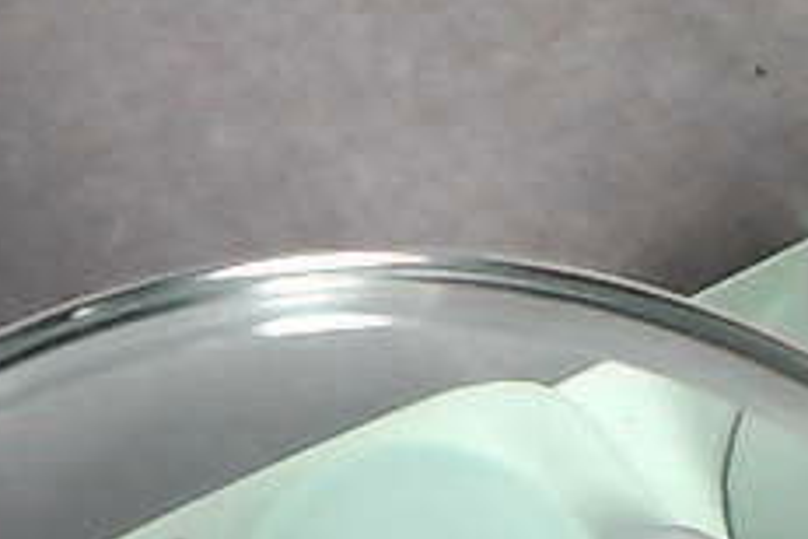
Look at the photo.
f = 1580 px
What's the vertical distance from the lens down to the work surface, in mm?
397 mm
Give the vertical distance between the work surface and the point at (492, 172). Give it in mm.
0 mm
